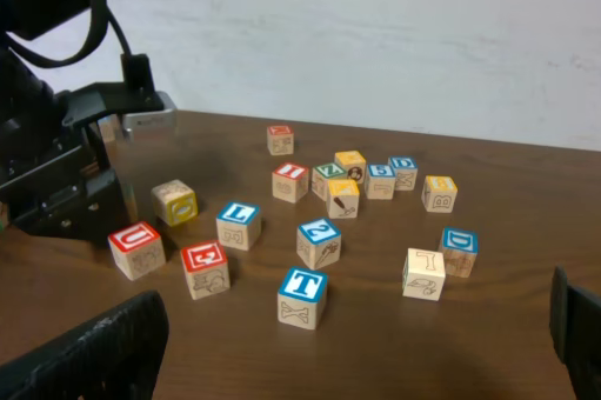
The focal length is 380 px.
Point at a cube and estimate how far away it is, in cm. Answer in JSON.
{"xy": [301, 298], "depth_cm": 27.2}
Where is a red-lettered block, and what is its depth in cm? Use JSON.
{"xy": [137, 246], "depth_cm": 29.8}
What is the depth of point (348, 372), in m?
0.261
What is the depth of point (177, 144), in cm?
51.4
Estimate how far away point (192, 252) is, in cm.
30.0
